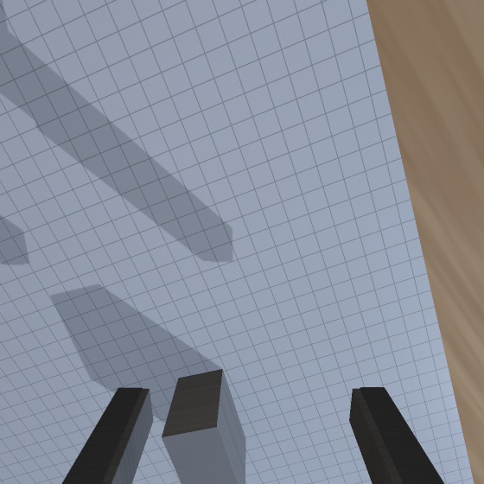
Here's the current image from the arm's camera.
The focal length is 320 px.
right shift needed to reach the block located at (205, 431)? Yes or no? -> no
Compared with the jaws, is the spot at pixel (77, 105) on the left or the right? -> left
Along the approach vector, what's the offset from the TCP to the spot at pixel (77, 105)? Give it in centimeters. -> about 3.2 centimeters
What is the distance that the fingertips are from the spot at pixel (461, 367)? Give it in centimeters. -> about 10.3 centimeters
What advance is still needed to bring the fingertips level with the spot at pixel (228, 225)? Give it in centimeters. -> about 3.3 centimeters
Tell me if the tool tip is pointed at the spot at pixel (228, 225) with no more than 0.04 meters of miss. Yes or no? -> no
